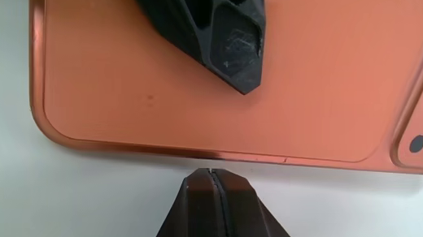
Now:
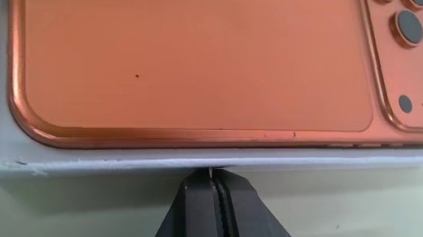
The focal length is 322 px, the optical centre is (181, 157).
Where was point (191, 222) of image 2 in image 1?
on the gripper
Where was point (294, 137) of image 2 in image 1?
moved
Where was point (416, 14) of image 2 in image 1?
out of view
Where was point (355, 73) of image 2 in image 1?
out of view
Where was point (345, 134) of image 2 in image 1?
moved
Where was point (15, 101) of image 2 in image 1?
moved
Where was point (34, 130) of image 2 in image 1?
moved
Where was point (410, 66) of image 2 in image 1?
out of view
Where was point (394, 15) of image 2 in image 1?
out of view
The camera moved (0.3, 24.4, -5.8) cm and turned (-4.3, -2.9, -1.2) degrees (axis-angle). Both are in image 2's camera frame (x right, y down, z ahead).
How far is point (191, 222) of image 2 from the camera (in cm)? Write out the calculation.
Same point in image 1: it moves with the camera, so can't triangulate
Estimated depth ≈ 6.7 cm
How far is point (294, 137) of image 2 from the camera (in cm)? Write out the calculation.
Same point in image 1: it moved, so can't triangulate
Estimated depth ≈ 10.0 cm
